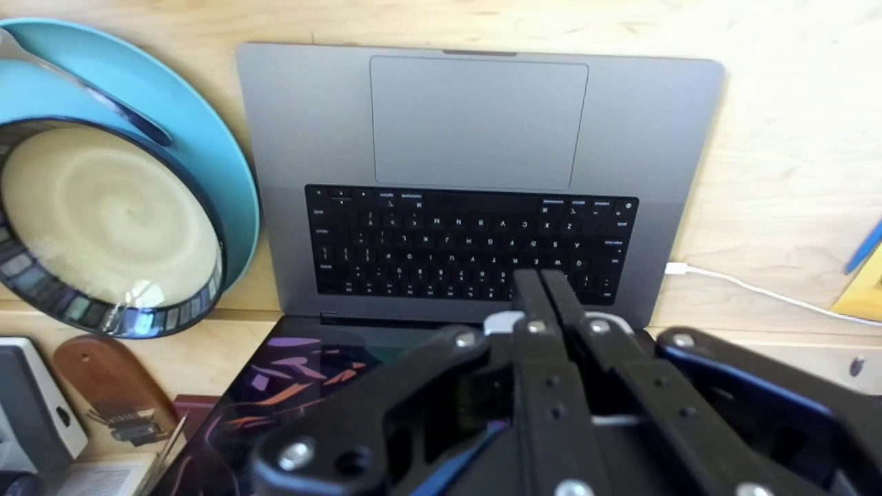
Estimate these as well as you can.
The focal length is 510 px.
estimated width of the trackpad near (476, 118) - 97 mm
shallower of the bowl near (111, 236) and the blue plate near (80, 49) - the blue plate
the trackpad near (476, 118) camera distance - 389 mm
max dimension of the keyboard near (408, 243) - 278 mm
